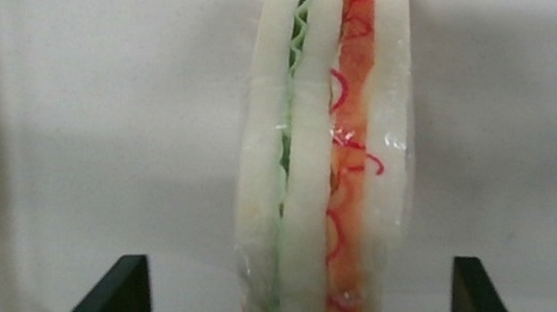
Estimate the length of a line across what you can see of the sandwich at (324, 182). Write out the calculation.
Physical size ≈ 5.1 cm
Opposite edges: (237, 177), (410, 187)
Size in the image = √((410 − 237)² + (187 − 177)²) = 173 px
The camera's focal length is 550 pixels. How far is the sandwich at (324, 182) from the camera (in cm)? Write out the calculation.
Depth = focal length × physical size / size in the image = 550 × 5.1 / 173 = 16.2 cm
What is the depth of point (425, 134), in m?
0.227
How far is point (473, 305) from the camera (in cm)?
12.3
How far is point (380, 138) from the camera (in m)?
0.165
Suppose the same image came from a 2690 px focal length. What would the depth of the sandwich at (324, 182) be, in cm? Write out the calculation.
Depth = focal length × physical size / size in the image = 2690 × 5.1 / 173 = 79.3 cm
